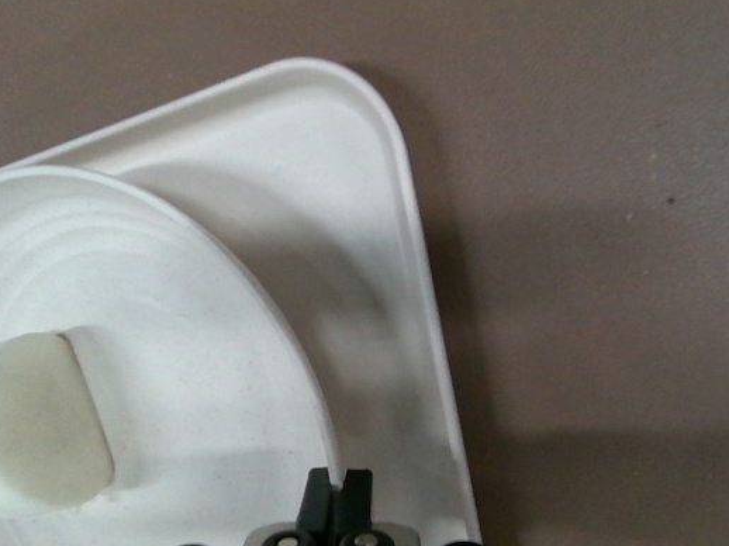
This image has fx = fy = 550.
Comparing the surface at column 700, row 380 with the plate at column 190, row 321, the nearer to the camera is the surface at column 700, row 380.
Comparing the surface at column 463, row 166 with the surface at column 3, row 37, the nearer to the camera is the surface at column 463, row 166.
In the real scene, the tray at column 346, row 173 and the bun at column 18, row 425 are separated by 129 millimetres, point to point.
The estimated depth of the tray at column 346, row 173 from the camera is 167 millimetres.
